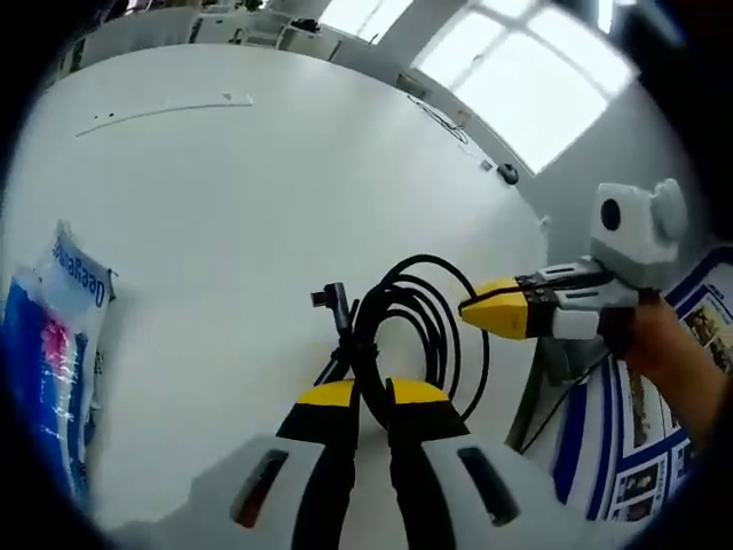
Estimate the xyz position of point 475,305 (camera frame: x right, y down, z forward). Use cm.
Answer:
(7.1, 2.3, 15.5)

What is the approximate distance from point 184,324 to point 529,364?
0.431 meters

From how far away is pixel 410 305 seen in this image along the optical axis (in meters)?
0.167

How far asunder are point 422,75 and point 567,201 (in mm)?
1869

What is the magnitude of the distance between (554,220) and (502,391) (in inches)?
80.41

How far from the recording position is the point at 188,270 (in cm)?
13.0

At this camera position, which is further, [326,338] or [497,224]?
[497,224]

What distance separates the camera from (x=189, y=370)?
0.102m

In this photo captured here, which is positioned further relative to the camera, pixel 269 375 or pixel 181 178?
pixel 181 178

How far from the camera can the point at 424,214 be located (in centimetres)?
34.2

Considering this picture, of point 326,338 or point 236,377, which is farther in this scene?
point 326,338

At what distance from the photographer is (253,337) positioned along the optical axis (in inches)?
5.41

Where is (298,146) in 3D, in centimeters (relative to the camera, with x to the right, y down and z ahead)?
(-9.6, -16.2, 27.0)

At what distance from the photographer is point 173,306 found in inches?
4.48

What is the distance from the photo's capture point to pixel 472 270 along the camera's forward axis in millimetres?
336

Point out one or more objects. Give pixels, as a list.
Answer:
- coiled black cable (407, 327)
- thin pale strip (166, 111)

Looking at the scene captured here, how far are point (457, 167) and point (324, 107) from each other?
42.3cm

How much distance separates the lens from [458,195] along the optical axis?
48.6 cm
